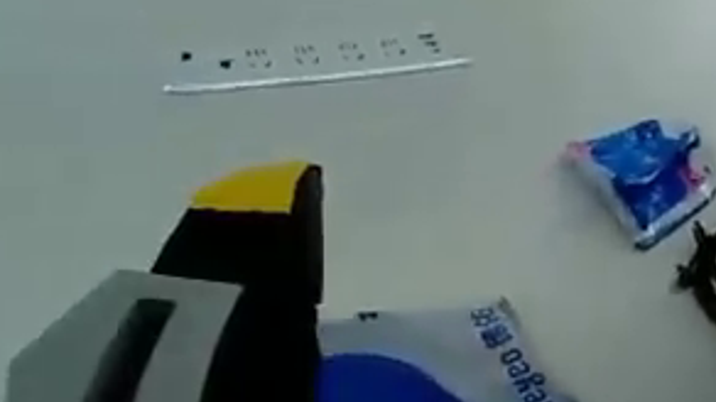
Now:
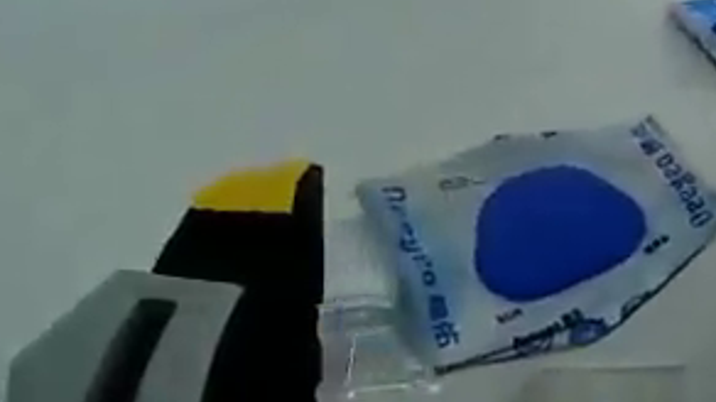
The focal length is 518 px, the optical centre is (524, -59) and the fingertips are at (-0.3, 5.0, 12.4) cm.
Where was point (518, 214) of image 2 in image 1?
[331, 398]
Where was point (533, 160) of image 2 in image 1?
[344, 344]
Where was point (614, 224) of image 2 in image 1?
out of view
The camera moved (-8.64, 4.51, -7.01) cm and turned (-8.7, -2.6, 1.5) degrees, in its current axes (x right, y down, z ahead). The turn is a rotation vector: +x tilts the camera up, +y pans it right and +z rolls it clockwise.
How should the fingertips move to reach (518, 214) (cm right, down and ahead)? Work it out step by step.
Same point in image 1: (331, 398)
Lens distortion: too large to triangulate
Depth: about 26.2 cm
Right of the camera: about -0.3 cm
Down from the camera: about 15.4 cm
Offset = (right, down, depth) - fingertips = (-0.3, 15.4, 26.2) - (-0.3, 5.0, 12.4) = (0.0, 10.4, 13.8) cm
If I closed now, would that point be between the fingertips? no
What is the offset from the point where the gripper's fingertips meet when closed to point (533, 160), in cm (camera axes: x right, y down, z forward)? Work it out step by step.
Same point in image 1: (344, 344)
Lens distortion: too large to triangulate
Depth: about 29.6 cm
Right of the camera: about 0.5 cm
Down from the camera: about 13.4 cm
Offset = (right, down, depth) - fingertips = (0.5, 13.4, 29.6) - (-0.3, 5.0, 12.4) = (0.8, 8.4, 17.2) cm
If I closed now, would that point be between the fingertips? no
